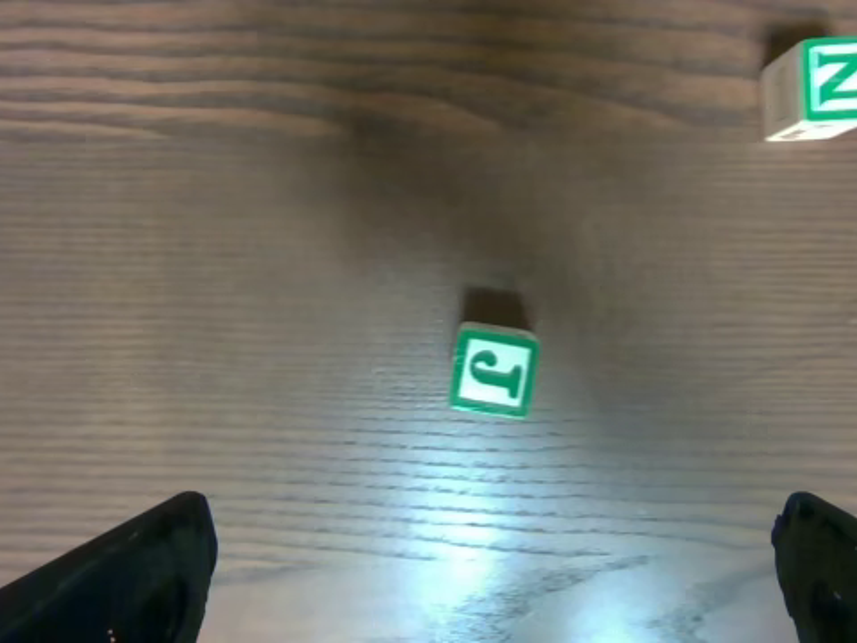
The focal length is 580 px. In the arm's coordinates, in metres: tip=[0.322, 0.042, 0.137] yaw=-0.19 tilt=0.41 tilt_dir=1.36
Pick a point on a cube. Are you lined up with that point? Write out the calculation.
Cube: at (820, 83)
Where the gripper would land: (484, 399)
Error right in the image ≈ 0.119 m
Error up in the image ≈ 0.114 m
Image right, in the arm's axes = (cos(yaw), sin(yaw)) = (cos(-0.19), sin(-0.19)) = (0.982, -0.189)
Image up, in the arm's axes = (-sin(yaw), cos(yaw)) = (0.189, 0.982)
Move = error right · image right + error up · image up = 0.119 · (0.982, -0.189) + 0.114 · (0.189, 0.982) = (0.138, 0.089) m
Target = tip + move = (0.322, 0.042) + (0.138, 0.089) = (0.460, 0.131) m
Length of the move = √(0.138² + 0.089²) = 0.164 m
Lined up (within 0.02 m)? 0.164 ≥ 0.02, so no
